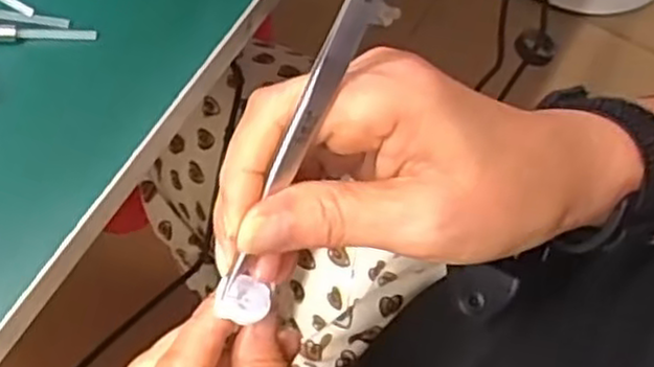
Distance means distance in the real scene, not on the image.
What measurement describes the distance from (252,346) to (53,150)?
103mm

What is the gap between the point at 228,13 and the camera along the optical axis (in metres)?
0.310

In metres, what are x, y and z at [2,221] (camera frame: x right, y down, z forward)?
(-0.115, 0.013, 0.260)

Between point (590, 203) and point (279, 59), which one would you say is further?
point (279, 59)

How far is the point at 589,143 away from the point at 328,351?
245mm

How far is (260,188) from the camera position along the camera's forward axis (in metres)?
0.242

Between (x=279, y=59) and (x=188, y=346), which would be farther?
(x=279, y=59)

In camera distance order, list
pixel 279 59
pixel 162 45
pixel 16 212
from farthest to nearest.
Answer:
pixel 279 59, pixel 162 45, pixel 16 212

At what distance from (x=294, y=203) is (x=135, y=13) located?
0.384 feet

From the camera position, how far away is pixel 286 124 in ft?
0.775

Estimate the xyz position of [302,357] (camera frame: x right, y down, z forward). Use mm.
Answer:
(-16, 105, 472)

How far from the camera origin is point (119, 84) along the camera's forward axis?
289 millimetres

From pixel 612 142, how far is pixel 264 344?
142 mm

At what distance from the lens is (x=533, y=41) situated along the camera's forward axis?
2.118 ft

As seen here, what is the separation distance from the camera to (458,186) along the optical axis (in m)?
0.244

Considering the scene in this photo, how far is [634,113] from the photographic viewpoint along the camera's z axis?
0.989 ft

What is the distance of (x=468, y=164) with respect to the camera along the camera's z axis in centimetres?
24.5

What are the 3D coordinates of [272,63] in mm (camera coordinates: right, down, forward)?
(-42, -92, 588)

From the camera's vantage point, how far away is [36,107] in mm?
280

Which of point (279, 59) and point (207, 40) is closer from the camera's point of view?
point (207, 40)

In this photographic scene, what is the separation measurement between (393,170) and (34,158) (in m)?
0.131

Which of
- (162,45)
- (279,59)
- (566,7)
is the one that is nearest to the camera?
(162,45)

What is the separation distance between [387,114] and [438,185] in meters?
0.028
